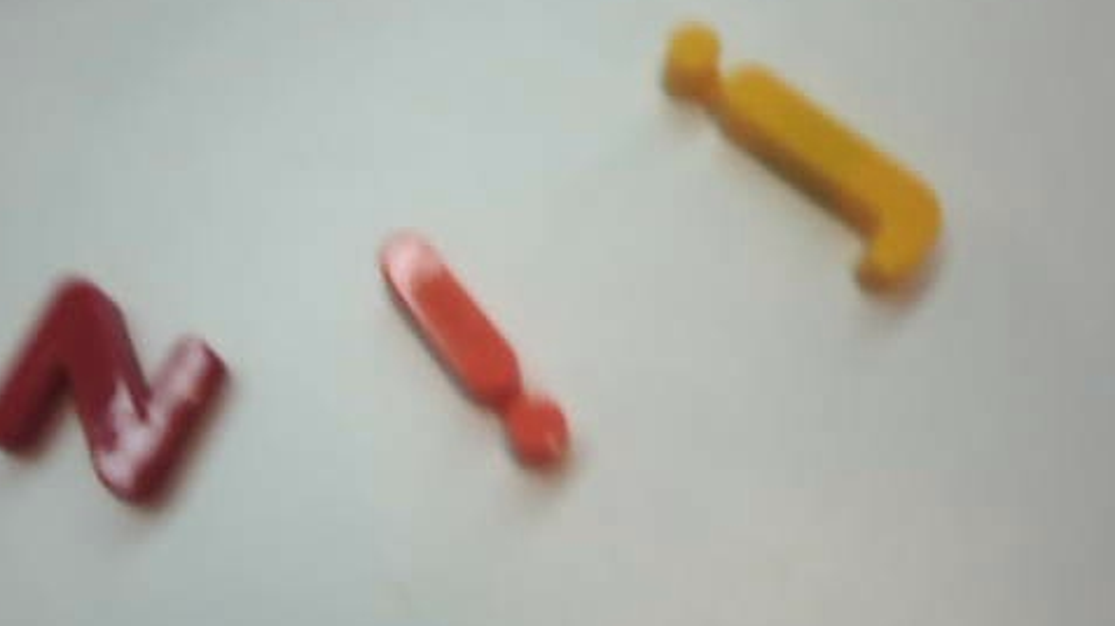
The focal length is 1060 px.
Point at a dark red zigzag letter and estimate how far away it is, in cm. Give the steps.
Location: (78, 349)
Opposite edges: (20, 351), (188, 440)
Apparent size = sqrt((188 - 20)^2 + (440 - 351)^2) = 190 px
Real size ≈ 2.3 cm
Depth = focal length * real size / apparent size = 1060 * 2.3 / 190 = 12.8 cm
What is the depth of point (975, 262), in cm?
12.8
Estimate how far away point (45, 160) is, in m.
0.142
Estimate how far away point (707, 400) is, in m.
0.125
